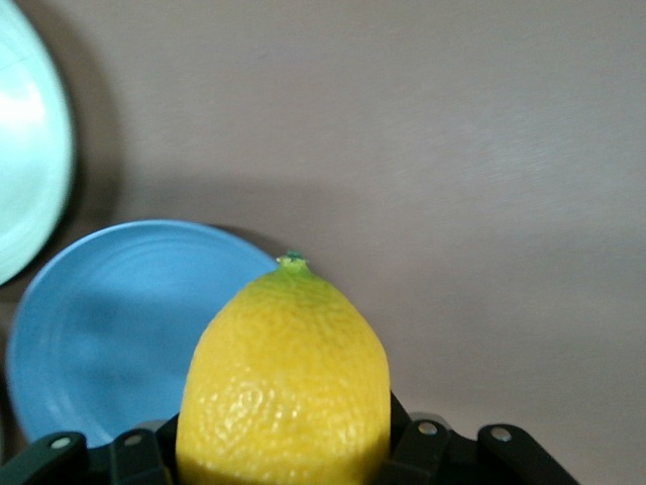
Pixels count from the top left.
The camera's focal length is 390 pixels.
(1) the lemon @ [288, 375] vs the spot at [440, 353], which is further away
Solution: spot at [440, 353]
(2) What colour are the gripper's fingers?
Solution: The gripper's fingers are black.
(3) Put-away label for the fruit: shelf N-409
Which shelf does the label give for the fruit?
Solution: The label gives shelf N-409 for the fruit.
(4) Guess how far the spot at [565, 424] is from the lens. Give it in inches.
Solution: 9.9
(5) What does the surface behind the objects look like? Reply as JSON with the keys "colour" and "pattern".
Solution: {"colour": "grey", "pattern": "plain"}
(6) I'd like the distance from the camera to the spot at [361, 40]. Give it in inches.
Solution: 8.5
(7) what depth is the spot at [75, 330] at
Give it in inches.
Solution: 9.5
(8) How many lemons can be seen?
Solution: Just one lemon.
